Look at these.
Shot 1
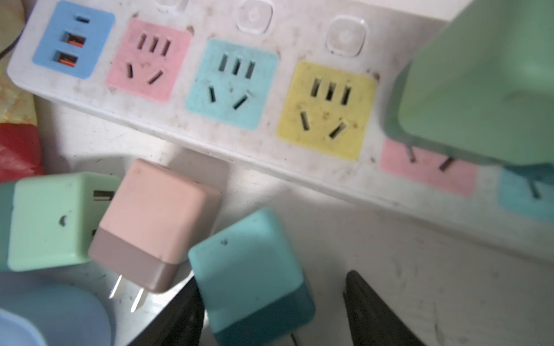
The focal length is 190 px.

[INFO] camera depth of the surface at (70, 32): 9.6 centimeters
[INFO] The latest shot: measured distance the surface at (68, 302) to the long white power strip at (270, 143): 11.5 centimeters
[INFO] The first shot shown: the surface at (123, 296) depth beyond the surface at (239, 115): 2.2 centimeters
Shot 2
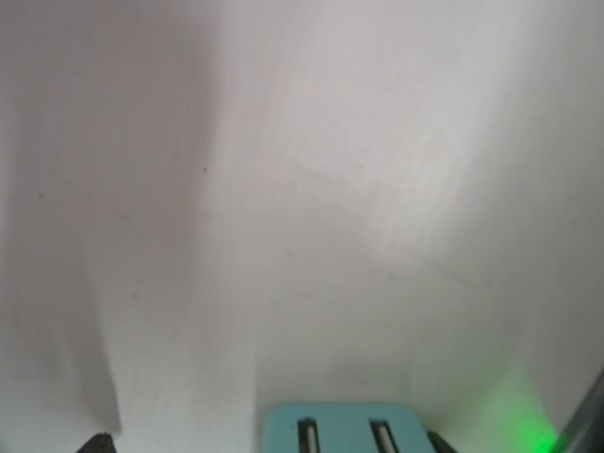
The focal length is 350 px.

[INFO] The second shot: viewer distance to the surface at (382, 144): 8.0 centimeters
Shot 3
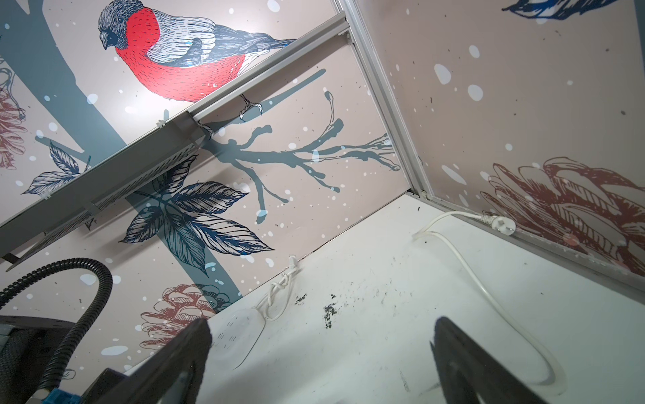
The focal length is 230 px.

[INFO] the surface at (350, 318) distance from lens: 35.8 centimeters
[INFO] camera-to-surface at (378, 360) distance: 28.0 centimeters
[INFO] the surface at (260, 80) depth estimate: 49.1 centimeters
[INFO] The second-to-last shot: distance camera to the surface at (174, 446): 9.6 centimeters
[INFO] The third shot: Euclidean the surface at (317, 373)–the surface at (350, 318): 8.5 centimeters
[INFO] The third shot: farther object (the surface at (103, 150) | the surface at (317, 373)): the surface at (103, 150)
